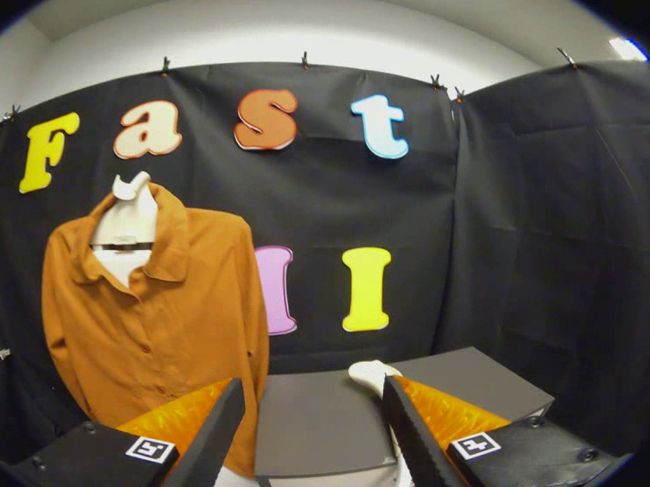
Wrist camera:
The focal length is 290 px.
From where the picture was taken, the brown button-up shirt near 158,318 is about 38.5cm away.
The straight-line distance between the grey box near 315,423 and the brown button-up shirt near 158,318 is 32.5cm.
When point 418,77 and point 120,348 are compared by camera distance, the farther is point 418,77.
